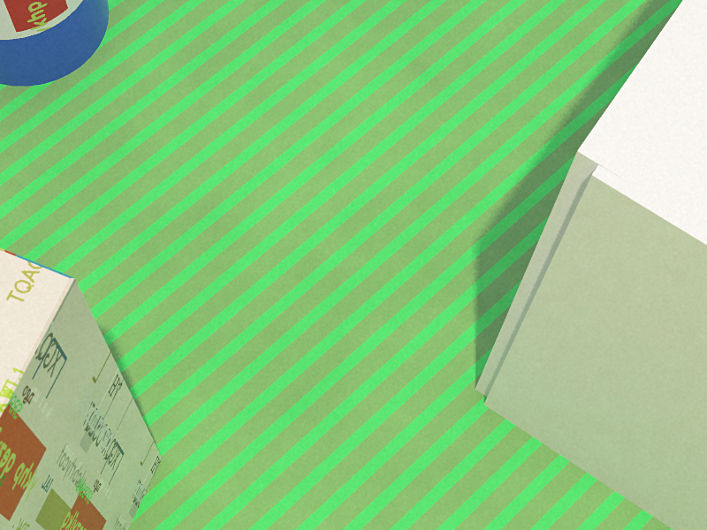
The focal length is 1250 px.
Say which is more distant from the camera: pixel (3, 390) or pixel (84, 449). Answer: Probably pixel (84, 449).
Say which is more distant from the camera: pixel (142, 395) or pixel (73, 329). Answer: Probably pixel (142, 395).
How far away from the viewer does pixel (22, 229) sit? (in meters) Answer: The depth is 0.550 m.
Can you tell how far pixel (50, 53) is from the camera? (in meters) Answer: It's 0.559 m away.
